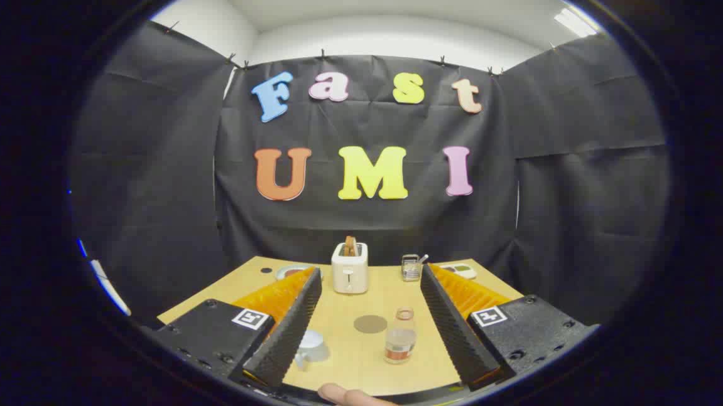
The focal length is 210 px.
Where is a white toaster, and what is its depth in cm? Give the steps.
Pixel: (350, 267)
Endpoints: (331, 265), (368, 265)
Size in pixels = 368 - 331 = 37 px
True size ~ 11.6 cm
Depth = focal length * true size / size in pixels = 210 * 11.6 / 37 = 65.8 cm
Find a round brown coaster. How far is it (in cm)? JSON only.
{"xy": [369, 324], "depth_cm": 43.4}
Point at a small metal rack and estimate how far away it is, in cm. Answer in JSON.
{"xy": [411, 267], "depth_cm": 71.8}
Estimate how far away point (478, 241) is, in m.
1.042
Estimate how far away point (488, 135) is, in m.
1.074
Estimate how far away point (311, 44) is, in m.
1.069
